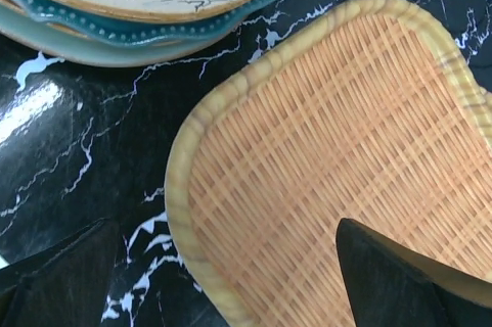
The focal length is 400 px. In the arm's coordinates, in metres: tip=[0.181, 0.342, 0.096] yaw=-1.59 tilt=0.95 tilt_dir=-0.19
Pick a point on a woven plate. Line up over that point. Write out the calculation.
Woven plate: at (363, 122)
Where the gripper would land: (209, 224)
Offset right in the image ≈ 0.093 m
Offset up in the image ≈ 0.054 m
Image right, in the arm's axes = (cos(yaw), sin(yaw)) = (cos(-1.59), sin(-1.59)) = (-0.019, -1.000)
Image up, in the arm's axes = (-sin(yaw), cos(yaw)) = (1.000, -0.019)
Move = offset right × image right + offset up × image up = 0.093 × (-0.019, -1.000) + 0.054 × (1.000, -0.019) = (0.052, -0.094) m
Goal = tip + move = (0.181, 0.342) + (0.052, -0.094) = (0.233, 0.248) m
Length of the move = √(0.052² + (-0.094)²) = 0.107 m
Lined up already (within 0.02 m)? 0.107 ≥ 0.02, so no
